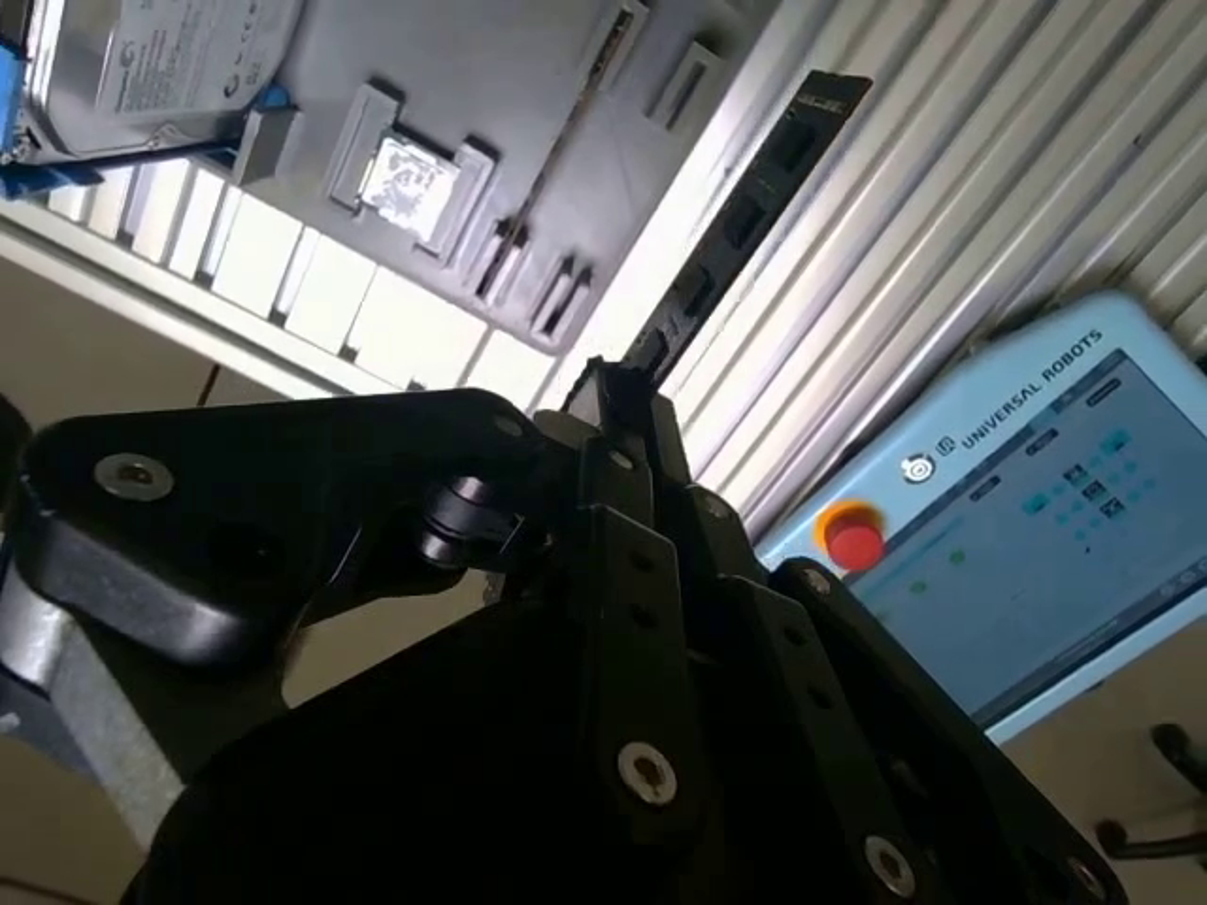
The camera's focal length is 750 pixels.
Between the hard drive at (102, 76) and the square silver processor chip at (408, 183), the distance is 0.134 m.
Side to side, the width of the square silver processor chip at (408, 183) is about 0.038 m.
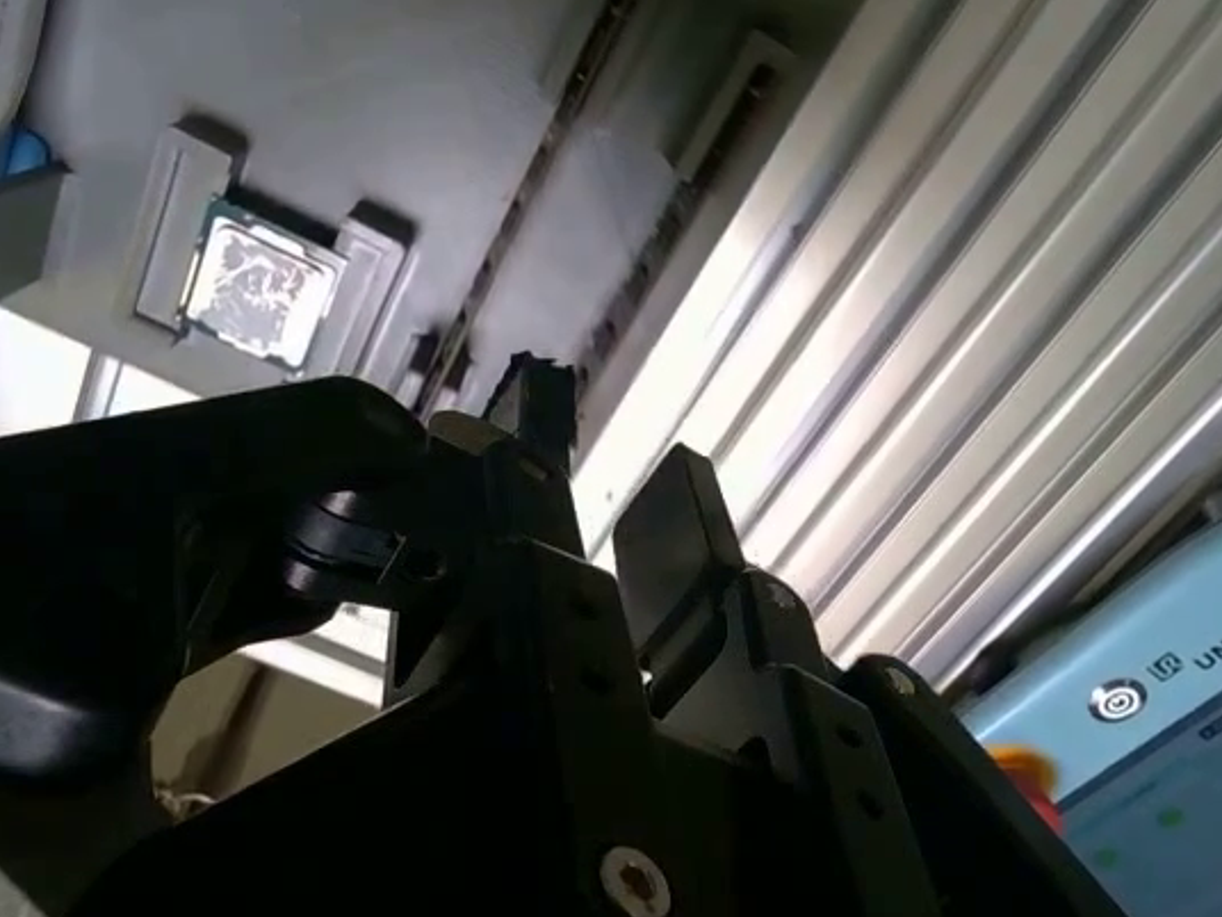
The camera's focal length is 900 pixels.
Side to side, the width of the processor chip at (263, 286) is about 0.035 m.
